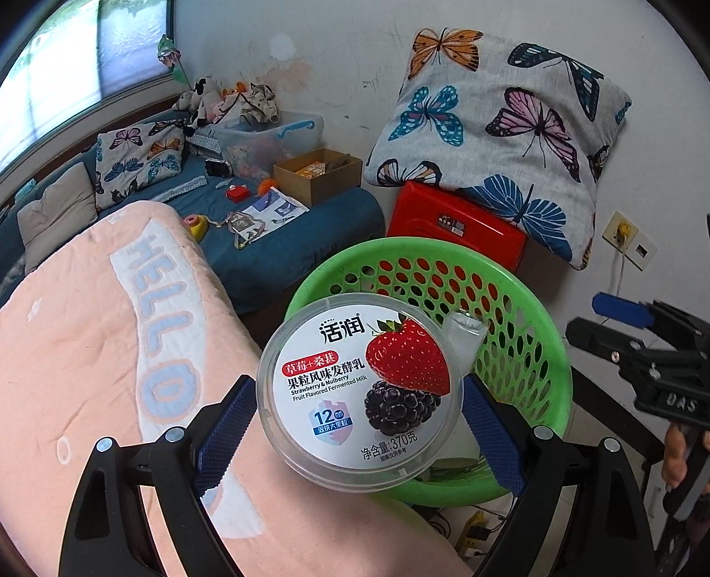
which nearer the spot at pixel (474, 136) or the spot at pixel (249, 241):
the spot at pixel (474, 136)
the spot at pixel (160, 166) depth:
1169 millimetres
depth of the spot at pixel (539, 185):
414 millimetres
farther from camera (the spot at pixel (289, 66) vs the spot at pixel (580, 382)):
the spot at pixel (289, 66)
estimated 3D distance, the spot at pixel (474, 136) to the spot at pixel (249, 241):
657 millimetres
